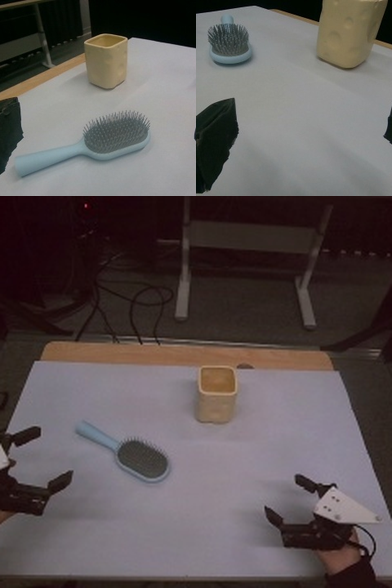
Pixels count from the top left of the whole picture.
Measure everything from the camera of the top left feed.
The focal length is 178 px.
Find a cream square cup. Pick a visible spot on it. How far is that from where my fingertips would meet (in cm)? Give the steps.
Where the fingertips would meet: pixel (106, 110), depth ≈ 11.4 cm
Cream square cup: pixel (107, 60), depth ≈ 39.0 cm
Ahead = object depth - fingertip depth = 39.0 - 11.4 = 27.6 cm
Right of the fingertips ≈ 2.5 cm
Down from the fingertips ≈ -9.1 cm
Total distance = √(ahead² + right² + down²) = √(27.6² + 2.5² + (-9.1)²) = 29.2 cm
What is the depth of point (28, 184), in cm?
26.1
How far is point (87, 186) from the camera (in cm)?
25.1
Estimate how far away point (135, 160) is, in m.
0.279
